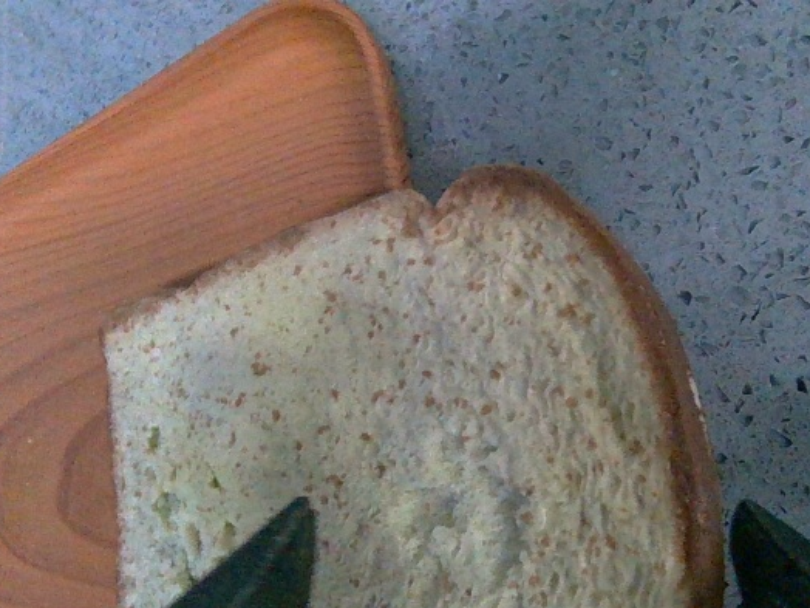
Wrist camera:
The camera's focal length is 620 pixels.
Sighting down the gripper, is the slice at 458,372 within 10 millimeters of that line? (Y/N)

N

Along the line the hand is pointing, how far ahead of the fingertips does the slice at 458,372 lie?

0.01 meters

